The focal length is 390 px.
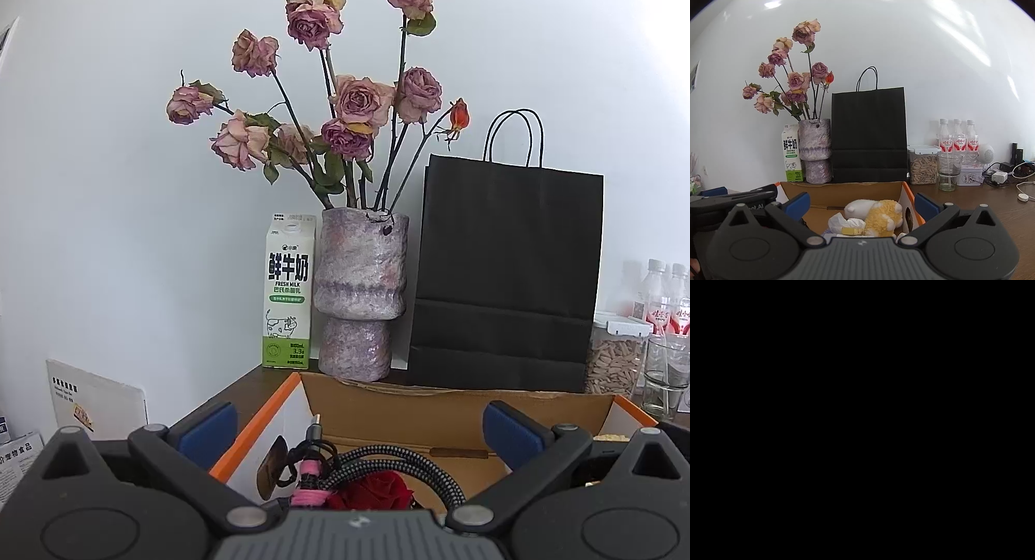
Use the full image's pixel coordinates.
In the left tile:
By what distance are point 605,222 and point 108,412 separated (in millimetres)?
1139

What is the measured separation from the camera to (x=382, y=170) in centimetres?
54.7

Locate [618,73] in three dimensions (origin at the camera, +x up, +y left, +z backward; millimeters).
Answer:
(390, -486, -492)

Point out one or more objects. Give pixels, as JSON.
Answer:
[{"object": "coiled braided cable", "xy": [417, 468]}]

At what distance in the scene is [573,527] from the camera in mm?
46

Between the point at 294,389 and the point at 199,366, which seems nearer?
the point at 294,389

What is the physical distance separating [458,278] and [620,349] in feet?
0.866

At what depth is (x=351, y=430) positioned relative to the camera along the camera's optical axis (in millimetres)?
348

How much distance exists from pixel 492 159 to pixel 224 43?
1.876 feet

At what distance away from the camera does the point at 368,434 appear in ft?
1.135

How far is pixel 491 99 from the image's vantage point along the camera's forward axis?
555 mm

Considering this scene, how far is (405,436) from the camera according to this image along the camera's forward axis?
34.0 centimetres

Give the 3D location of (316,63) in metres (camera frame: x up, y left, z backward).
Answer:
(0.391, 0.055, -0.618)

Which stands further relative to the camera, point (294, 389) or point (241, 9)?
point (241, 9)

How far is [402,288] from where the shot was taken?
0.536m

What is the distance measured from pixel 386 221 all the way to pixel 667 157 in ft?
1.760

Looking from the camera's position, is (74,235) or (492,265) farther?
(74,235)

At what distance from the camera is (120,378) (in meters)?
0.779
